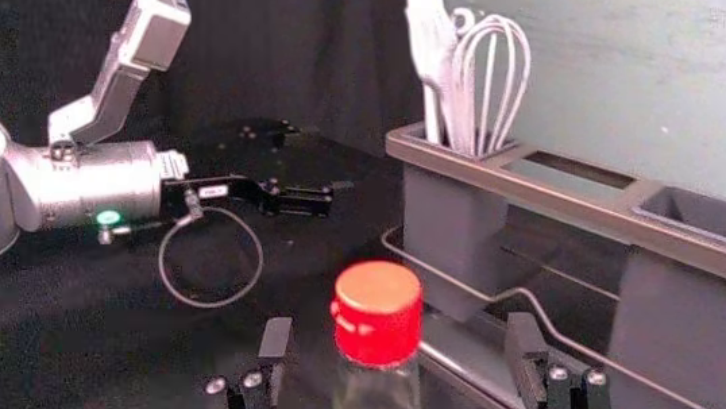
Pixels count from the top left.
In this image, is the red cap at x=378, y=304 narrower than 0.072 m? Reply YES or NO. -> YES
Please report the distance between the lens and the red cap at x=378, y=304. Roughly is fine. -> Approximately 7 in.
